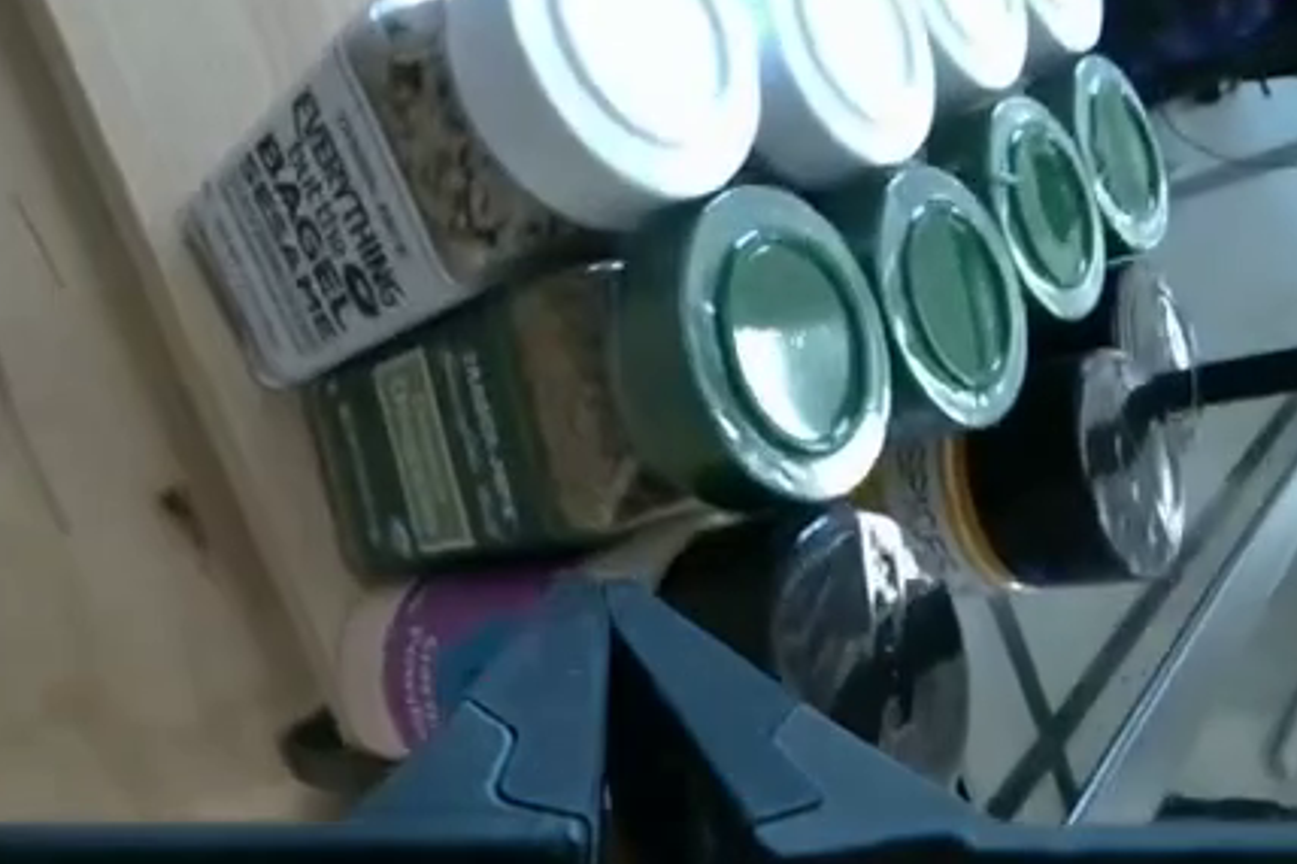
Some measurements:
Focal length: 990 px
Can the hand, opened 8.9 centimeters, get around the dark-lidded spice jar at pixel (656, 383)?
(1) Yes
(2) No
1
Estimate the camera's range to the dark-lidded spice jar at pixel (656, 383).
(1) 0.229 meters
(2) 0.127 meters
2
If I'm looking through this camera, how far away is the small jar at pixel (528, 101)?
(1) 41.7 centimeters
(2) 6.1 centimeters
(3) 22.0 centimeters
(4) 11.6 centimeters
4
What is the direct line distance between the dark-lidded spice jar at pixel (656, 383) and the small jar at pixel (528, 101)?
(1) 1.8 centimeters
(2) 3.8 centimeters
2
